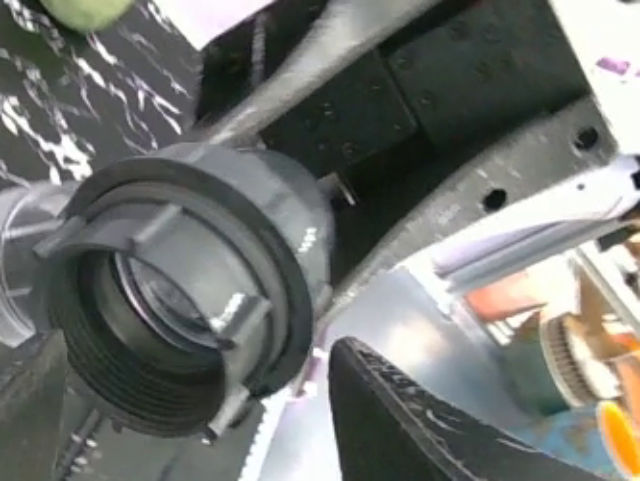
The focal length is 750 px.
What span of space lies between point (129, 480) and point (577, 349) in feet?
1.916

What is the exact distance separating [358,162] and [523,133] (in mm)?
56

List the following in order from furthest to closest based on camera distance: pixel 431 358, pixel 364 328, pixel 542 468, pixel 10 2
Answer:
1. pixel 431 358
2. pixel 364 328
3. pixel 10 2
4. pixel 542 468

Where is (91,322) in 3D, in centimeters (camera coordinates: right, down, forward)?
(-5.5, 2.0, 17.5)

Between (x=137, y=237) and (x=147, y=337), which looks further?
(x=147, y=337)

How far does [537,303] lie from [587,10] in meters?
0.739

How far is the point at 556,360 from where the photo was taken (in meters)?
0.887

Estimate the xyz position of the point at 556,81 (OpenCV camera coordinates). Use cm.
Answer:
(7.2, -4.9, 24.5)

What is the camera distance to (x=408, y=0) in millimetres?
218

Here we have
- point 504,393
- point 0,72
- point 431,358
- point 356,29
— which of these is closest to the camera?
point 356,29

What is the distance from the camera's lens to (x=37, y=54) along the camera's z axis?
58.3 centimetres

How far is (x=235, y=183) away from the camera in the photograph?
16.2cm

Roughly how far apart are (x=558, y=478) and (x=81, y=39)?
63.0 cm

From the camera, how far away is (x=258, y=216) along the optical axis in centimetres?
16.1

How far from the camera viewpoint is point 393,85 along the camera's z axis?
25.0cm

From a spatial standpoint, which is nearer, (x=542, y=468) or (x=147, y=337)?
(x=542, y=468)

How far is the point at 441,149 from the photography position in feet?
0.845

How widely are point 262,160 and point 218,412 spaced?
0.060 m

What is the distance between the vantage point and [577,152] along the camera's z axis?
0.788 ft

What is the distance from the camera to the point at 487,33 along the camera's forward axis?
0.241 meters

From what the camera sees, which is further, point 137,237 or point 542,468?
point 137,237

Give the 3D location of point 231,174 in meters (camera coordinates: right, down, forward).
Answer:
(-0.020, -0.015, 0.166)

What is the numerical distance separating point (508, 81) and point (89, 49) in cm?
48.1
